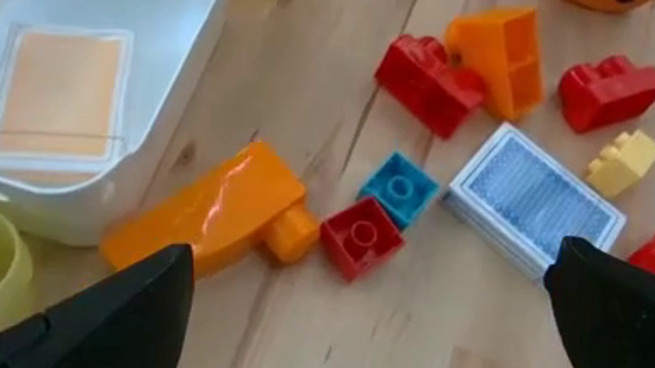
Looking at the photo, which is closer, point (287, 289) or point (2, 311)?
point (2, 311)

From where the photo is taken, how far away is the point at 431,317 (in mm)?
290

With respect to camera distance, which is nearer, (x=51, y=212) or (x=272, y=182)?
(x=51, y=212)

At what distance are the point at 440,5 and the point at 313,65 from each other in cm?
11.7

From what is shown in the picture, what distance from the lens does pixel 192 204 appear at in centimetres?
26.3

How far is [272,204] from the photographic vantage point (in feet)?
0.885

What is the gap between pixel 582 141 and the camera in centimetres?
36.7

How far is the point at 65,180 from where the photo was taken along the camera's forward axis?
0.259 m

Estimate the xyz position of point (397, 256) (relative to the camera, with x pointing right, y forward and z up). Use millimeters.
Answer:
(38, 302, -40)

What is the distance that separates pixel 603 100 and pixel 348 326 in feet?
0.714

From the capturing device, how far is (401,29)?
0.380 meters

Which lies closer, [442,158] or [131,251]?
[131,251]

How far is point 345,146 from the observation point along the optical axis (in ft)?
1.074

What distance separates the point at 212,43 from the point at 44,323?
27.1 centimetres

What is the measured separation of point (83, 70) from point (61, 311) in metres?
0.246

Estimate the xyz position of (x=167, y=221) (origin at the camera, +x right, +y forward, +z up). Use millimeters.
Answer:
(-75, 257, -17)

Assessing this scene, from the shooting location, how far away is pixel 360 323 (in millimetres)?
282

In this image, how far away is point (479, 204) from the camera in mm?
307

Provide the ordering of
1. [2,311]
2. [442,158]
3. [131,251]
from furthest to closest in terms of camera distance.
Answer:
[442,158] > [131,251] > [2,311]

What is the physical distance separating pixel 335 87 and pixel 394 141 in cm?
5.1

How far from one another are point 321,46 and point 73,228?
0.636 ft

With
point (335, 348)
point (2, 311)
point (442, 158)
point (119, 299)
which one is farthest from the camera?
point (442, 158)

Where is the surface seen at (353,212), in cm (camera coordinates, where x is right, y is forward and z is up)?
(1.4, 28.7, -1.5)
